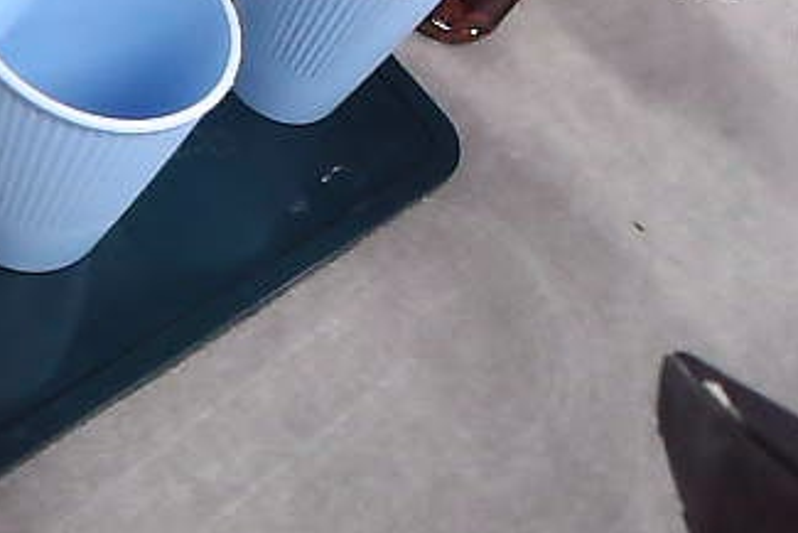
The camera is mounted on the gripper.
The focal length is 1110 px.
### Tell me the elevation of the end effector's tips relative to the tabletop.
24.4 centimetres.

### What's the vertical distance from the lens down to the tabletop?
35.2 centimetres.

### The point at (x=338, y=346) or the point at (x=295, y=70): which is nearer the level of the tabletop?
The point at (x=338, y=346).

